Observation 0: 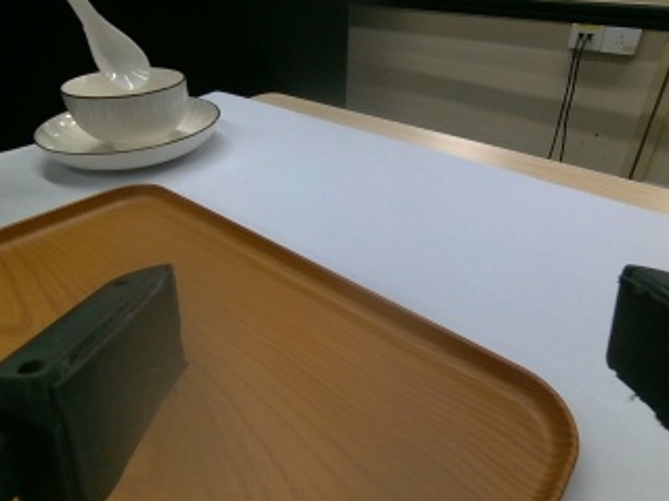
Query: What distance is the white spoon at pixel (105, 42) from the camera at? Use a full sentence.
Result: The depth of the white spoon at pixel (105, 42) is 43.1 centimeters.
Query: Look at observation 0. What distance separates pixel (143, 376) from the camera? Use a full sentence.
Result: From the lens, pixel (143, 376) is about 7.3 centimeters away.
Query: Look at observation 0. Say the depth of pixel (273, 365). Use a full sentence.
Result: Relative to the camera, pixel (273, 365) sits at a depth of 23.1 centimeters.
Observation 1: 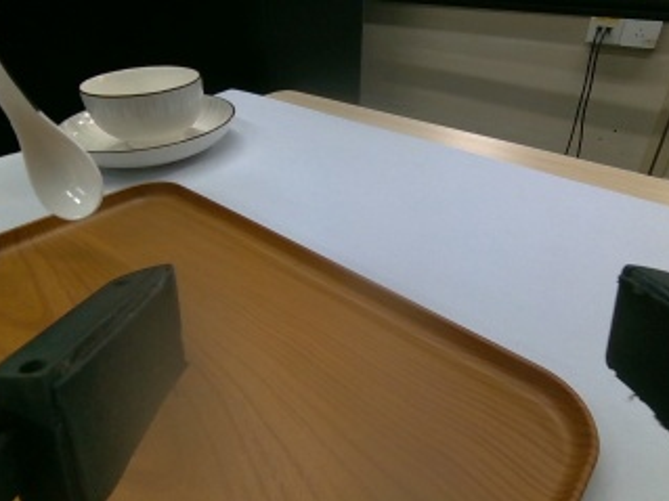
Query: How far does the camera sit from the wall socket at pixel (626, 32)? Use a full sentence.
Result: The wall socket at pixel (626, 32) appears at a camera distance of 111.8 centimeters.
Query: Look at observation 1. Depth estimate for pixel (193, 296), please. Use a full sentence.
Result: Measured from the camera, pixel (193, 296) is 27.9 centimeters away.
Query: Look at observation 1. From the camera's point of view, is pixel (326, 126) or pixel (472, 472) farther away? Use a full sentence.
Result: Comparing how far pixel (472, 472) and pixel (326, 126) are from the camera, the farther is pixel (326, 126).
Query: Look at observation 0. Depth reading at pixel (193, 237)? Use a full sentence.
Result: Relative to the camera, pixel (193, 237) sits at a depth of 33.4 centimeters.
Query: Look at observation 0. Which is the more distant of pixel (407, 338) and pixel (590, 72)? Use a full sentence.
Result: Between pixel (590, 72) and pixel (407, 338), the one that lies farther from the camera is pixel (590, 72).
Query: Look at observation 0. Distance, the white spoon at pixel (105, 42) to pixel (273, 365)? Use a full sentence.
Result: Pixel (273, 365) lies at a distance from the white spoon at pixel (105, 42) of about 37.0 centimeters.
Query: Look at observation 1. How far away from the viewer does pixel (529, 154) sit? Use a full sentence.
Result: Seen from the camera, pixel (529, 154) lies at a depth of 47.7 centimeters.
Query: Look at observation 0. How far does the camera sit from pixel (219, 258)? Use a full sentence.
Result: Pixel (219, 258) appears at a camera distance of 31.1 centimeters.
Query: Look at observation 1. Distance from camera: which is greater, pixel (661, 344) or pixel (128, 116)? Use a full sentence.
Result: Of pixel (661, 344) and pixel (128, 116), the one with the larger depth is pixel (128, 116).
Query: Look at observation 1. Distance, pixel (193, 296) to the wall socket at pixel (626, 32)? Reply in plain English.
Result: Straight-line distance, pixel (193, 296) to the wall socket at pixel (626, 32): 131.1 centimeters.
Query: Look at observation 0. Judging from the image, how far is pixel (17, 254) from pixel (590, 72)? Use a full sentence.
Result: The 3D distance between pixel (17, 254) and pixel (590, 72) comes to 137.5 centimeters.
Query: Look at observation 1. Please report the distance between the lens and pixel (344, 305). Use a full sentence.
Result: From where the picture was taken, pixel (344, 305) is about 26.5 centimeters away.
